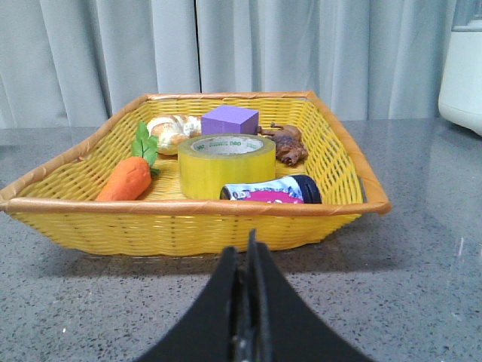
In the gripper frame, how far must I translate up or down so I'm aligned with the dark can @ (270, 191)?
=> Down: 0.051 m
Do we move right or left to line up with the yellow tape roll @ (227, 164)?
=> Left
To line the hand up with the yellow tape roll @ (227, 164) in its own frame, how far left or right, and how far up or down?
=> Left: 0.016 m and down: 0.052 m
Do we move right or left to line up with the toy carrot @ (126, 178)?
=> Left
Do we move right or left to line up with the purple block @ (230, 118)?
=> Left
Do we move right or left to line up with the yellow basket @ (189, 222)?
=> Left
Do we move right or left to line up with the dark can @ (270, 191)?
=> Right
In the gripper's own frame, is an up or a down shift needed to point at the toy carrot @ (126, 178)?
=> Down
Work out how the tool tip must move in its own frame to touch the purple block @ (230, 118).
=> Left: 0.017 m, down: 0.034 m and forward: 0.384 m
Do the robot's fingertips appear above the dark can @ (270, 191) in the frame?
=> No
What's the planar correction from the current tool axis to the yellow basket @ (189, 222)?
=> Left: 0.039 m and down: 0.056 m
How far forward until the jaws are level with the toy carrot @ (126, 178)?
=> 0.261 m
